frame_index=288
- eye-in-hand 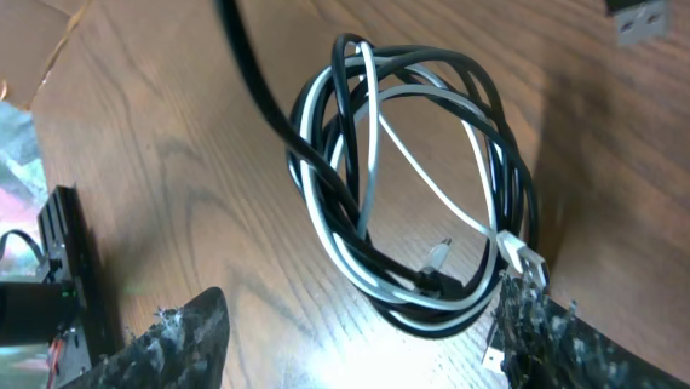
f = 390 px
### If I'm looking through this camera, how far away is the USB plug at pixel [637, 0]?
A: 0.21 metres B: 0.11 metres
A: 0.21 metres

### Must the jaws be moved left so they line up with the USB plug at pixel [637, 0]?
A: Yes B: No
B: No

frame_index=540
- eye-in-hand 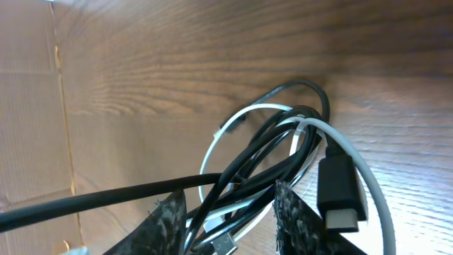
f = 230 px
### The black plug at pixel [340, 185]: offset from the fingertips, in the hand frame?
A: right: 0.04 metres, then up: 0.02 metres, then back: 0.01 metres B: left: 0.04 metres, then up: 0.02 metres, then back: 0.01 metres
A: right: 0.04 metres, then up: 0.02 metres, then back: 0.01 metres

